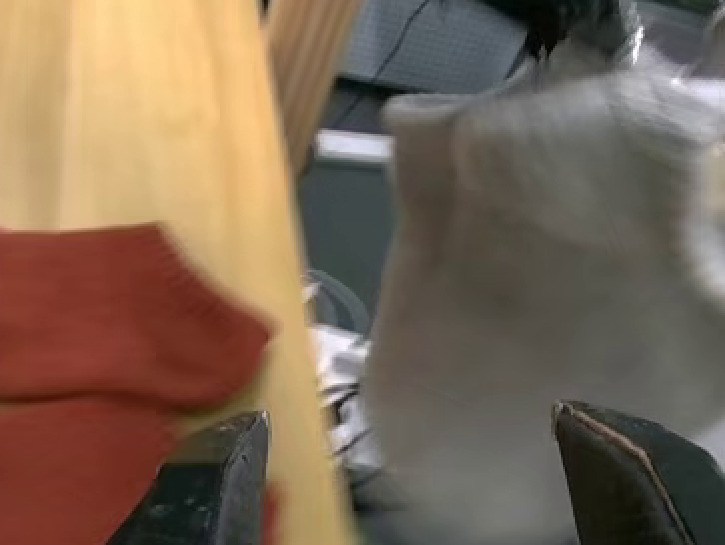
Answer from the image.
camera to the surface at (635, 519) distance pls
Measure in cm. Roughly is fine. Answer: approx. 8 centimeters
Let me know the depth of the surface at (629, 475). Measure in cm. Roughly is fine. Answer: approx. 8 centimeters
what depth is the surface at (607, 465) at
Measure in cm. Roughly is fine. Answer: approx. 8 centimeters
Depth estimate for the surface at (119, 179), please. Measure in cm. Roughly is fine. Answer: approx. 38 centimeters
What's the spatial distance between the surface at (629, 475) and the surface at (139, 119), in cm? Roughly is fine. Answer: approx. 38 centimeters
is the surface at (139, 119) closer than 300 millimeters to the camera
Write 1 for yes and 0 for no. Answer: 0
